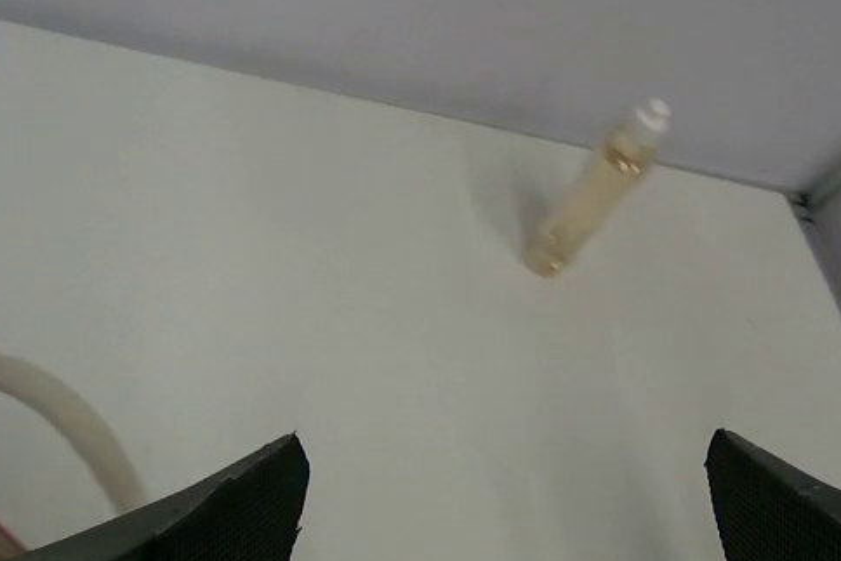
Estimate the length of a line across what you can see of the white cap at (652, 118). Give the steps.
True size ≈ 3.8 cm
Endpoints: (633, 138), (666, 104)
Size in the image = √((666 - 633)² + (138 - 104)²) = 47 px
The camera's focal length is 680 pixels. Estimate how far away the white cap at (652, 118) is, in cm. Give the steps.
Depth = focal length × true size / size in the image = 680 × 3.8 / 47 = 55.0 cm
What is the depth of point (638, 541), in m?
0.565
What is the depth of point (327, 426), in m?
0.495
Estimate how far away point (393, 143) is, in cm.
66.8
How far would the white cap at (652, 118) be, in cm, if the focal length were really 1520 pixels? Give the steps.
Depth = focal length × true size / size in the image = 1520 × 3.8 / 47 = 122.9 cm
